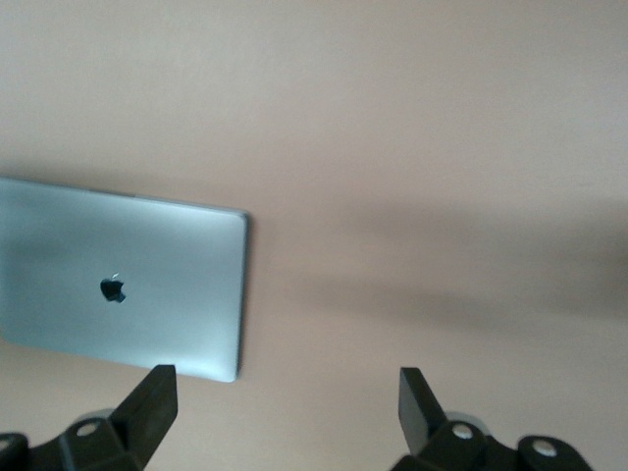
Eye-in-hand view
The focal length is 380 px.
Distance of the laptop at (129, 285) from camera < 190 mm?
no
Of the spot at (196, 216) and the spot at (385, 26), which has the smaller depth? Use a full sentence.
From the camera's viewpoint, the closer of the spot at (196, 216) and the spot at (385, 26) is the spot at (385, 26).
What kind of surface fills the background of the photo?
It is a plain, smooth, pale beige surface.
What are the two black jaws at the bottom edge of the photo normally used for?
Gripping and picking things up
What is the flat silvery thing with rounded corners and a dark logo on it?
It is a closed Apple laptop.
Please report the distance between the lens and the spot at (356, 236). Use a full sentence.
The spot at (356, 236) lies at roughly 402 mm from the camera.
